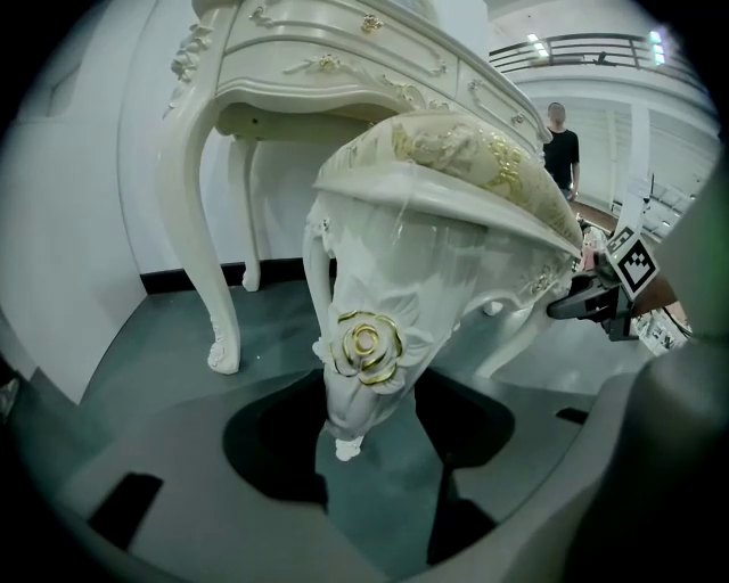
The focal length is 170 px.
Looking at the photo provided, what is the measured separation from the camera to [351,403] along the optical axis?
6.4 cm

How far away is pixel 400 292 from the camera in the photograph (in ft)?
0.20

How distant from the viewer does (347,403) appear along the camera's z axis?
6.4 cm

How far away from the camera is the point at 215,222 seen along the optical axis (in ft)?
1.17

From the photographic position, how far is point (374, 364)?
0.190 feet

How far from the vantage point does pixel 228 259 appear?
404 mm

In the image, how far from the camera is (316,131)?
1.129 feet
